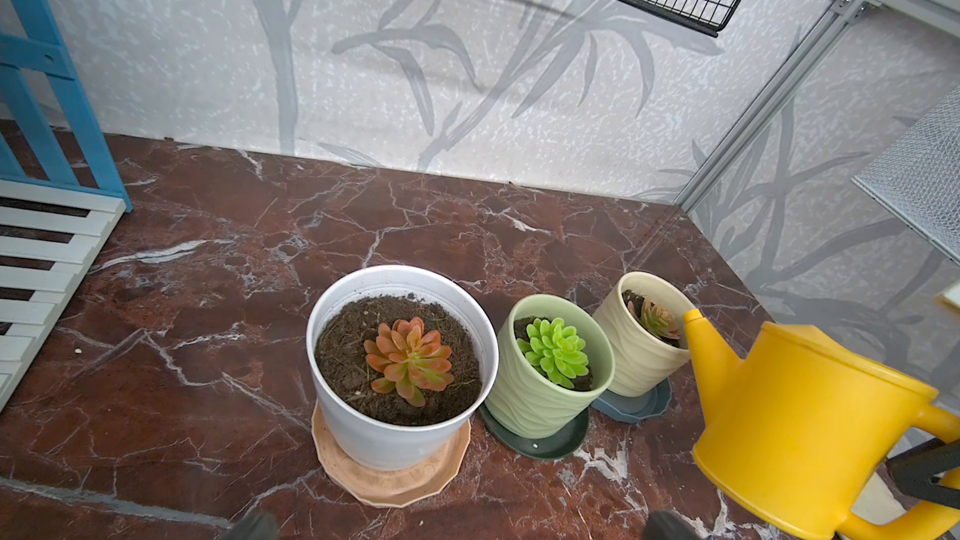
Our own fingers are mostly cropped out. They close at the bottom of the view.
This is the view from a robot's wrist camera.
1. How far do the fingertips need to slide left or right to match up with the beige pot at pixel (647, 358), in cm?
19.3 centimeters right.
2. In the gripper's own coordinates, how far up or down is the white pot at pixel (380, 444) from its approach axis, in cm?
8.3 centimeters down.
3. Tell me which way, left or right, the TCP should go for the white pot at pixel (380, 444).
Left.
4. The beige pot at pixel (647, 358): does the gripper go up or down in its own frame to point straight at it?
Down.
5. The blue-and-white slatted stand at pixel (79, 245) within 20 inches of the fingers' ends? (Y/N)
Y.
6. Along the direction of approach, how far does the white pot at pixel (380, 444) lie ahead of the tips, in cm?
11.4 centimeters.
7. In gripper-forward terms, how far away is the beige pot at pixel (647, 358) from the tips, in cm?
26.0 centimeters.
